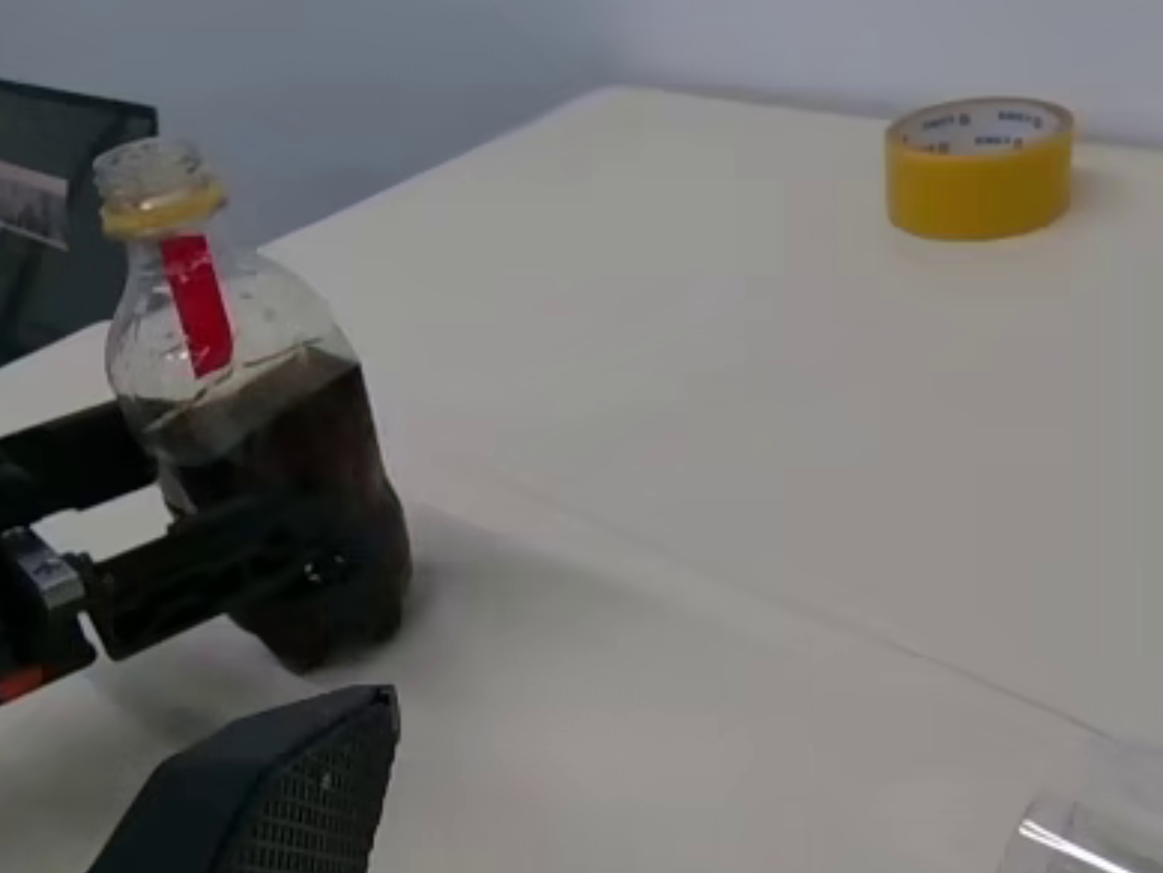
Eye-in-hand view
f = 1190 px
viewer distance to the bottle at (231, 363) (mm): 314
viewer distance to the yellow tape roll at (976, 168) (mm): 511
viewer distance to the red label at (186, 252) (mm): 312
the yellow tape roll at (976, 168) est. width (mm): 79
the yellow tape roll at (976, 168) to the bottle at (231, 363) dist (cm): 34
